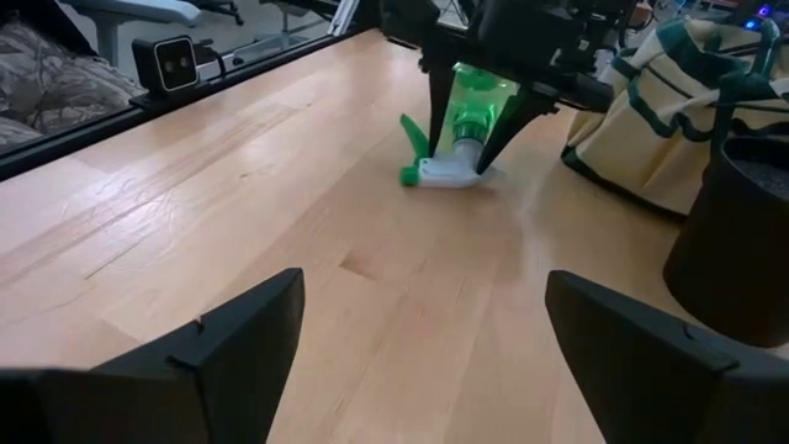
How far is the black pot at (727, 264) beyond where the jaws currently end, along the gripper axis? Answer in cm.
11.8 cm
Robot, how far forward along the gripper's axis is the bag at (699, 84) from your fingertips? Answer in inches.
8.4 in
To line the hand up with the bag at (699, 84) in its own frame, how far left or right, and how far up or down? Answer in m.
0.215 m right / 0.047 m up
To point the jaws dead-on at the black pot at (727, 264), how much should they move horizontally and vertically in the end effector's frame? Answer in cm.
19.0 cm right / 5.3 cm down
